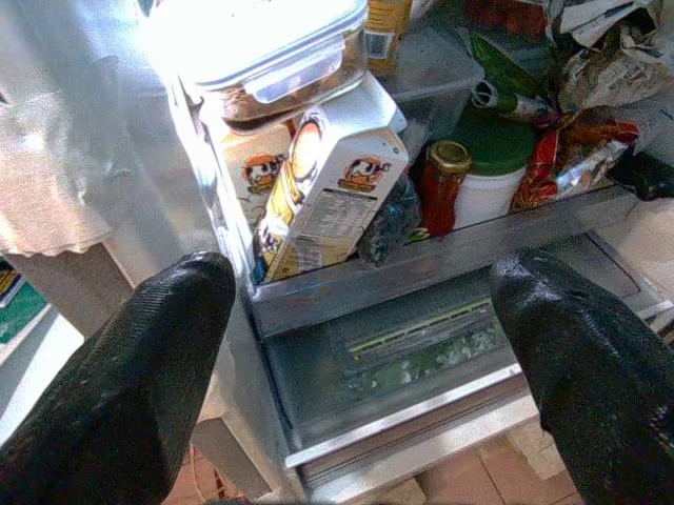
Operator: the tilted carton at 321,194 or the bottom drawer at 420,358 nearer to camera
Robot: the tilted carton
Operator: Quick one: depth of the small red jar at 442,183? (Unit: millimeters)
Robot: 391 millimeters
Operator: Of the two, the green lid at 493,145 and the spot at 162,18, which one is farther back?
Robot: the green lid at 493,145
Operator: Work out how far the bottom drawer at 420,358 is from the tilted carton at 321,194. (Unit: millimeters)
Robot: 244 millimeters
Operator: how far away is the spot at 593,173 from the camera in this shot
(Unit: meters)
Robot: 0.434 meters
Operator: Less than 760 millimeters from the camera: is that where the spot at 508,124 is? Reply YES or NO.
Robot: YES
